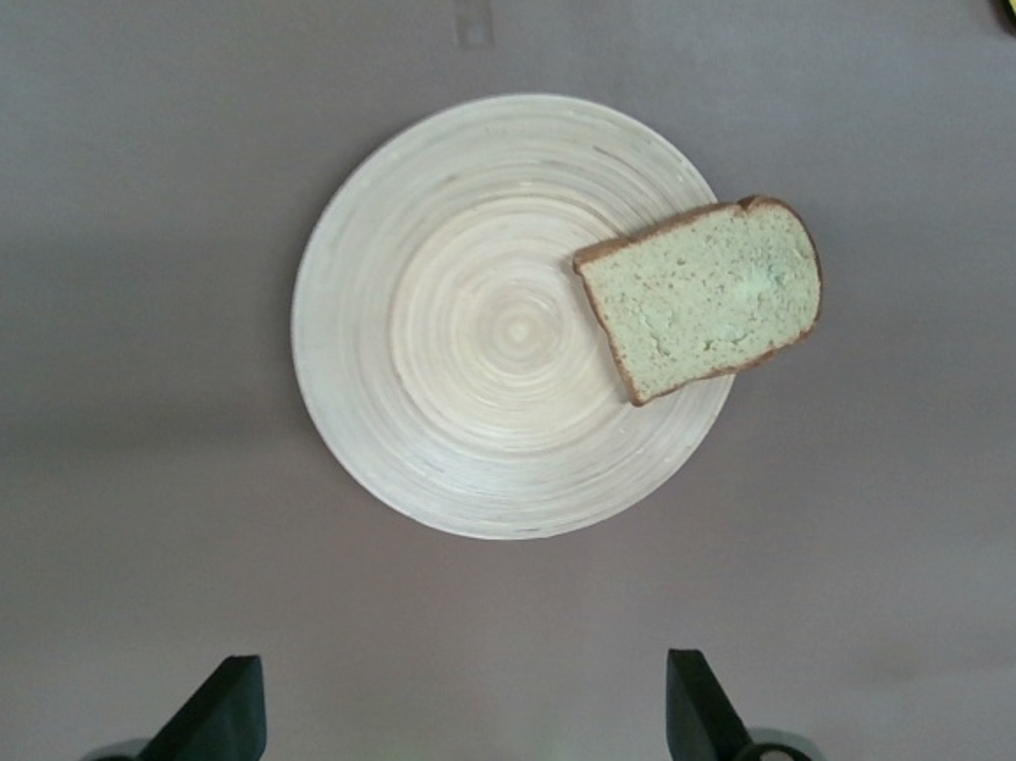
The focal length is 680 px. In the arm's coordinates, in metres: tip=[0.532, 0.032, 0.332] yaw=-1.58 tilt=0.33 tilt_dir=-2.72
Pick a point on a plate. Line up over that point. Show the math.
Plate: pixel (461, 384)
Where the gripper would land: (424, 319)
Error right in the image ≈ 0.022 m
Error up in the image ≈ -0.049 m
Image right, in the arm's axes = (cos(yaw), sin(yaw)) = (cos(-1.58), sin(-1.58)) = (-0.009, -1.000)
Image up, in the arm's axes = (-sin(yaw), cos(yaw)) = (1.000, -0.009)
Move = error right × image right + error up × image up = 0.022 × (-0.009, -1.000) + (-0.049) × (1.000, -0.009) = (-0.049, -0.022) m
Target = tip + move = (0.532, 0.032) + (-0.049, -0.022) = (0.483, 0.010) m
Length of the move = √((-0.049)² + (-0.022)²) = 0.054 m
Lined up already (within 0.02 m)? 0.054 ≥ 0.02, so no
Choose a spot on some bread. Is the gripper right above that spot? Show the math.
Bread: pixel (695, 299)
Where the gripper would land: (424, 319)
Error right in the image ≈ 0.176 m
Error up in the image ≈ 0.014 m
Image right, in the arm's axes = (cos(yaw), sin(yaw)) = (cos(-1.58), sin(-1.58)) = (-0.009, -1.000)
Image up, in the arm's axes = (-sin(yaw), cos(yaw)) = (1.000, -0.009)
Move = error right × image right + error up × image up = 0.176 × (-0.009, -1.000) + 0.014 × (1.000, -0.009) = (0.012, -0.176) m
Target = tip + move = (0.532, 0.032) + (0.012, -0.176) = (0.544, -0.144) m
Length of the move = √(0.012² + (-0.176)²) = 0.176 m
Lined up (within 0.02 m)? 0.176 ≥ 0.02, so no
